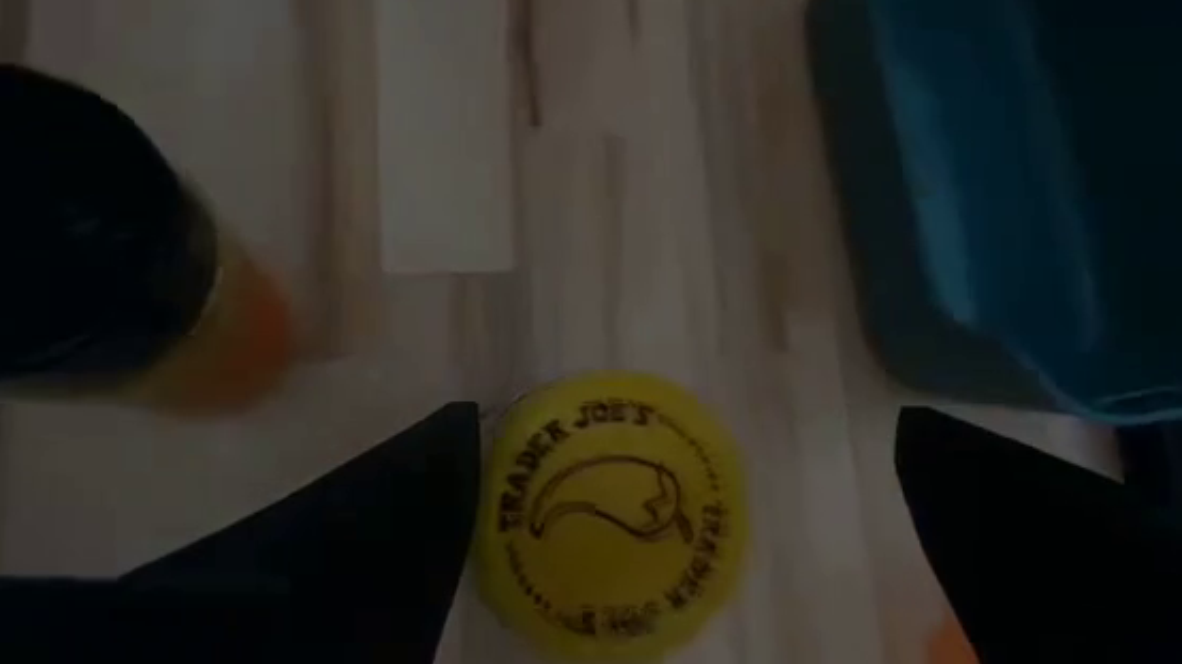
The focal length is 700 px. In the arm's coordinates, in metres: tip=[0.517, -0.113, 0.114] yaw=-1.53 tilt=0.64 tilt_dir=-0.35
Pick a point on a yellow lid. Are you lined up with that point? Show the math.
Yellow lid: pixel (611, 513)
Where the gripper would land if lowered straight down: (684, 437)
Gap right in the picture ~ -0.013 m
Gap up in the picture ~ -0.012 m
Picture right, in the arm's axes = (cos(yaw), sin(yaw)) = (cos(-1.53), sin(-1.53)) = (0.041, -0.999)
Picture up, in the arm's axes = (-sin(yaw), cos(yaw)) = (0.999, 0.041)
Move = gap right * picture right + gap up * picture up = -0.013 * (0.041, -0.999) + (-0.012) * (0.999, 0.041) = (-0.013, 0.012) m
Target = tip + move = (0.517, -0.113) + (-0.013, 0.012) = (0.504, -0.101) m
Length of the move = sqrt((-0.013)**2 + 0.012**2) = 0.018 m
Lined up (within 0.02 m)? 0.018 < 0.02, so yes
